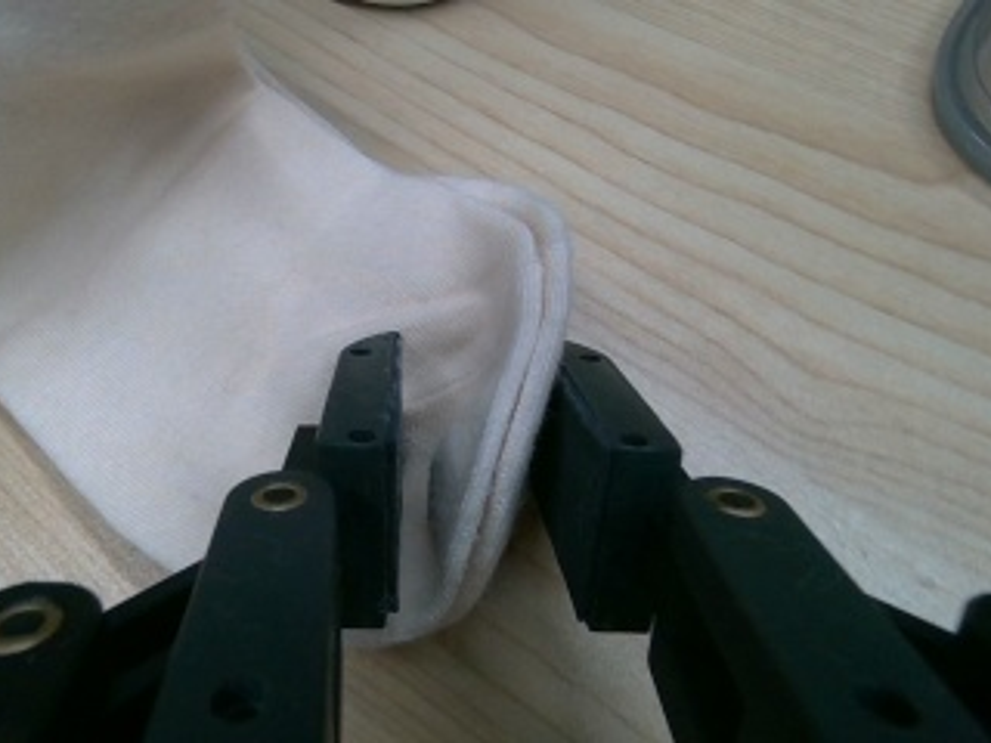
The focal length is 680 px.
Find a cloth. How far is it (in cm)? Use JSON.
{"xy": [51, 184], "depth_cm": 10.4}
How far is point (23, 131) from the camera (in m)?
0.098
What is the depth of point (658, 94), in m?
0.148
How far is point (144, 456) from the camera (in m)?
0.099
